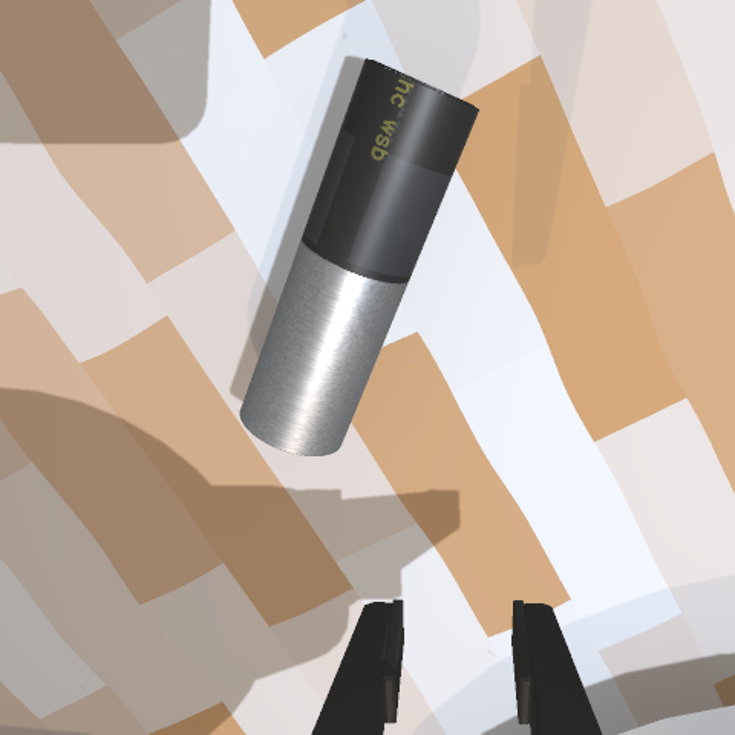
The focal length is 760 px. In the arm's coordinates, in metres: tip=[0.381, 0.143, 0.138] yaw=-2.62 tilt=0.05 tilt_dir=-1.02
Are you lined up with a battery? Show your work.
Battery: at (356, 259)
Spot straight below the gripper: (459, 497)
Gap right in the image ≈ -0.019 m
Gap up in the image ≈ 0.058 m
Image right, in the arm's axes = (cos(yaw), sin(yaw)) = (cos(-2.62), sin(-2.62)) = (-0.867, -0.498)
Image up, in the arm's axes = (-sin(yaw), cos(yaw)) = (0.498, -0.867)
Move = gap right * image right + gap up * image up = -0.019 * (-0.867, -0.498) + 0.058 * (0.498, -0.867) = (0.045, -0.041) m
Goal = tip + move = (0.381, 0.143) + (0.045, -0.041) = (0.426, 0.102) m
Length of the move = sqrt(0.045^2 + (-0.041)^2) = 0.061 m
Lined up (within 0.02 m)? 0.061 >= 0.02, so no
